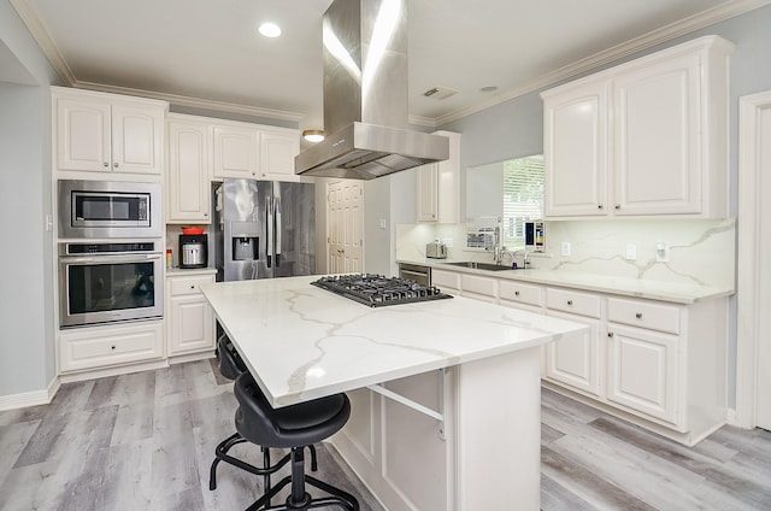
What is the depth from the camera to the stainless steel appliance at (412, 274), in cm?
460.2
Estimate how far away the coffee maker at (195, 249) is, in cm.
416.6
